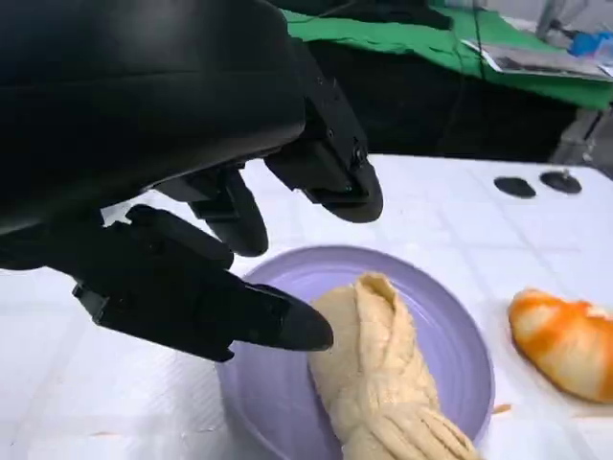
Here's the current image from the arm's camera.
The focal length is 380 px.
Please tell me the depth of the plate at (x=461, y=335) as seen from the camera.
Maybe 29.8 cm.
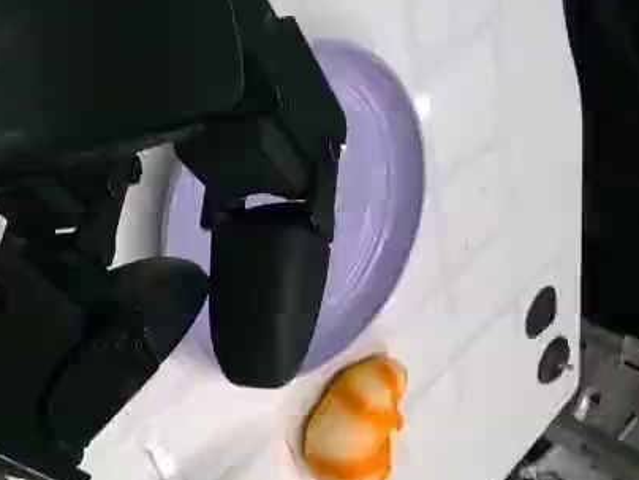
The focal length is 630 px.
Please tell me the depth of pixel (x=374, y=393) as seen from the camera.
Maybe 44.8 cm.
